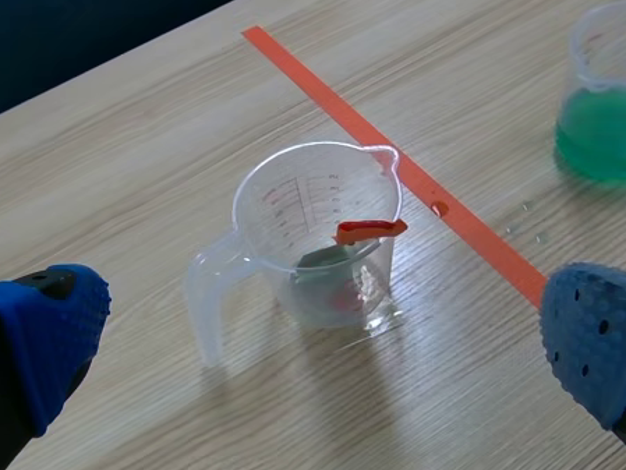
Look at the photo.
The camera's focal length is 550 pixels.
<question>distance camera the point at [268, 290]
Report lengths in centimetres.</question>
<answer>around 36.9 cm</answer>
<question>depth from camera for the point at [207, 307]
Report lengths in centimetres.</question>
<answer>around 30.1 cm</answer>
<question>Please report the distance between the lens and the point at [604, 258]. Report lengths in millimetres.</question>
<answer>around 352 mm</answer>
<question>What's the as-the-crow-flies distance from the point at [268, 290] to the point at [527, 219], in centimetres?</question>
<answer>around 18.1 cm</answer>
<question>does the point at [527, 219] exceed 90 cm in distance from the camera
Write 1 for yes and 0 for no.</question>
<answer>0</answer>
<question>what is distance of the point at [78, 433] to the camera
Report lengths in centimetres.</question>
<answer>around 32.2 cm</answer>
